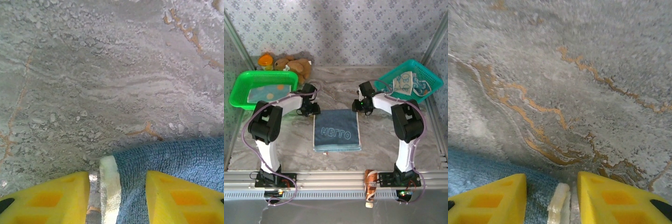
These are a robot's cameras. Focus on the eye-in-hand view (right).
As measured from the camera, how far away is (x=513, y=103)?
0.345 feet

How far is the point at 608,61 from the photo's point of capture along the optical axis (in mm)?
89

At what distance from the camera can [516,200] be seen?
0.227ft

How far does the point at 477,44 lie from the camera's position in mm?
107

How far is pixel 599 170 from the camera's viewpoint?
0.316 ft

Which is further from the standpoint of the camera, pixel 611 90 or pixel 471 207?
pixel 611 90

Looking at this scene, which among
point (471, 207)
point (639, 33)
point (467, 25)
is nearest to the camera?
point (471, 207)

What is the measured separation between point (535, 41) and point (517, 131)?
5.2cm

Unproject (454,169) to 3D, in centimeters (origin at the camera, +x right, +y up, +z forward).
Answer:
(-6.6, -3.6, 11.0)

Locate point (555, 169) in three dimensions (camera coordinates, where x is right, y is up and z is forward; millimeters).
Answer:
(-2, -32, 103)

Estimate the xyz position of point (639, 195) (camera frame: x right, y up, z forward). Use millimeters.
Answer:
(29, -31, 67)

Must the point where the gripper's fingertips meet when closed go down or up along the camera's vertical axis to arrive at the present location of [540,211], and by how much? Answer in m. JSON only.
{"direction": "down", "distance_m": 0.018}

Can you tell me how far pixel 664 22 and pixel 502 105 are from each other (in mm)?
92

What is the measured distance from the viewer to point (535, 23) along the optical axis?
3.79 inches

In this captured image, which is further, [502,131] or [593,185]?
[502,131]

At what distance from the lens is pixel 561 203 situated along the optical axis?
0.293 feet

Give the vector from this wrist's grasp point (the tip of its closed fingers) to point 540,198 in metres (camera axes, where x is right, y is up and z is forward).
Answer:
(-0.006, -0.010, 0.003)

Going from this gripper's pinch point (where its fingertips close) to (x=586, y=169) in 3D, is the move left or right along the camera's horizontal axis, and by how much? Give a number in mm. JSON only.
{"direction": "right", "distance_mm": 18}

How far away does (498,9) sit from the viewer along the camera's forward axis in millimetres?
101

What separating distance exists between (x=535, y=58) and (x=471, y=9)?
0.171ft

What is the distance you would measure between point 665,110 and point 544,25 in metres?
0.072

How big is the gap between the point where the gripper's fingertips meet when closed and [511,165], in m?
0.030

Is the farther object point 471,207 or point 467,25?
point 467,25

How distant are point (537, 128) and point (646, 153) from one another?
0.056m

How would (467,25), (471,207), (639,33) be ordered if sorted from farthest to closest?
(467,25)
(639,33)
(471,207)

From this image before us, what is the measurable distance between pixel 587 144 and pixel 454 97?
0.090 meters

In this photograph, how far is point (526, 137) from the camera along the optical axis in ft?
0.345
